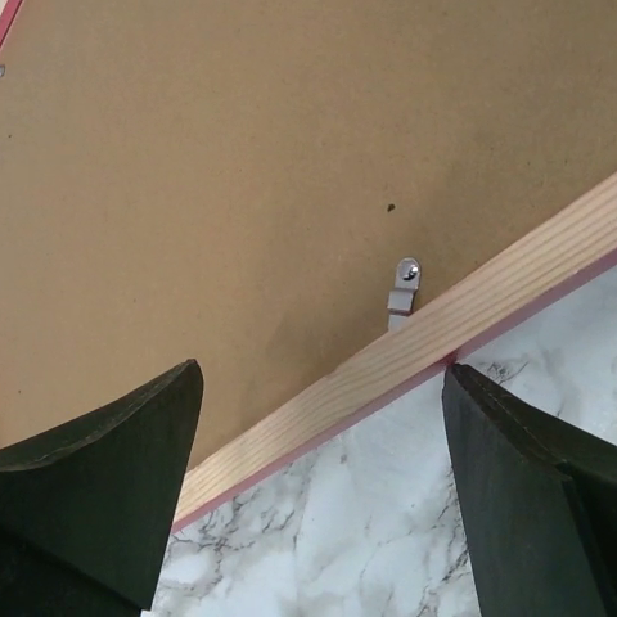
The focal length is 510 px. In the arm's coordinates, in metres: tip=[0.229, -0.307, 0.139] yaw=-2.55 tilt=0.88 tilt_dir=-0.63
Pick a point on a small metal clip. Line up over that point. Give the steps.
Small metal clip: pixel (408, 275)
Going straight down, the gripper lands at: (330, 375)
Offset right in the picture ≈ 0.020 m
Offset up in the picture ≈ 0.030 m
Picture right, in the arm's axes = (cos(yaw), sin(yaw)) = (cos(-2.55), sin(-2.55)) = (-0.830, -0.558)
Picture up, in the arm's axes = (-sin(yaw), cos(yaw)) = (0.558, -0.830)
Move = offset right × picture right + offset up × picture up = 0.020 × (-0.830, -0.558) + 0.030 × (0.558, -0.830) = (0.000, -0.036) m
New position = tip + move = (0.229, -0.307) + (0.000, -0.036) = (0.229, -0.343) m
Distance to move = √(0.000² + (-0.036)²) = 0.036 m
Lined up before moving (within 0.02 m)? 0.036 ≥ 0.02, so no
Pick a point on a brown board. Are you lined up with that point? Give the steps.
Brown board: pixel (205, 180)
Going straight down, the gripper lands at: (330, 375)
Offset right in the picture ≈ -0.076 m
Offset up in the picture ≈ 0.072 m
Picture right, in the arm's axes = (cos(yaw), sin(yaw)) = (cos(-2.55), sin(-2.55)) = (-0.830, -0.558)
Picture up, in the arm's axes = (-sin(yaw), cos(yaw)) = (0.558, -0.830)
Move = offset right × picture right + offset up × picture up = -0.076 × (-0.830, -0.558) + 0.072 × (0.558, -0.830) = (0.103, -0.017) m
New position = tip + move = (0.229, -0.307) + (0.103, -0.017) = (0.332, -0.324) m
Distance to move = √(0.103² + (-0.017)²) = 0.104 m
Lined up (within 0.02 m)? 0.104 ≥ 0.02, so no
